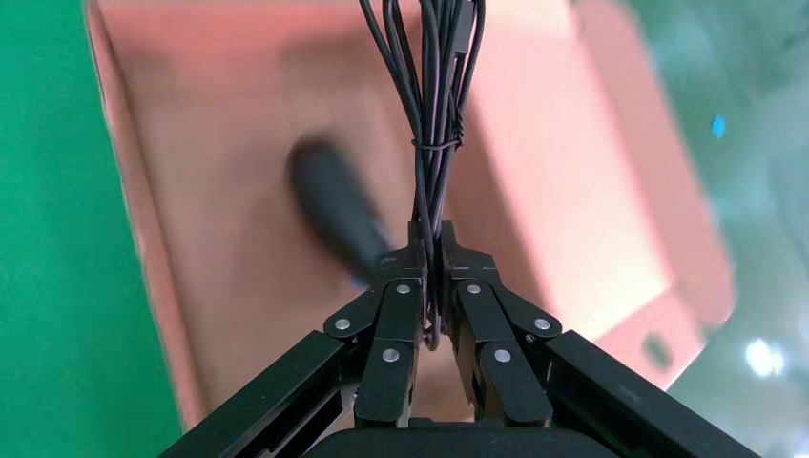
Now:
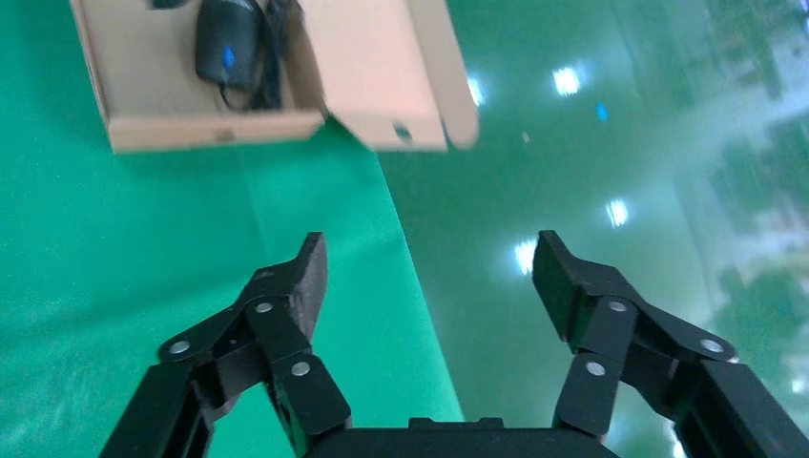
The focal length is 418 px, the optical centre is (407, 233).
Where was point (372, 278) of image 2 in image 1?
out of view
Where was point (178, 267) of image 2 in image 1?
out of view
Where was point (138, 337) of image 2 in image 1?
out of view
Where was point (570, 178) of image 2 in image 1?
out of view
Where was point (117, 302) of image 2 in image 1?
out of view
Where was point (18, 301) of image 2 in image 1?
out of view
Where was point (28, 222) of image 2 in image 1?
out of view
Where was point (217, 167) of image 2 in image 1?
out of view
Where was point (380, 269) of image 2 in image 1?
out of view
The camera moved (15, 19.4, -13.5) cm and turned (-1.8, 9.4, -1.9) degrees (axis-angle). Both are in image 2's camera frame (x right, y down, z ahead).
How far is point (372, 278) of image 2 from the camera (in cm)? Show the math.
Match in image 1: out of view, so can't triangulate
Depth by eye ≈ 45.4 cm
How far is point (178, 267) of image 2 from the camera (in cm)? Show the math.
Match in image 1: out of view, so can't triangulate
Depth by eye ≈ 35.4 cm
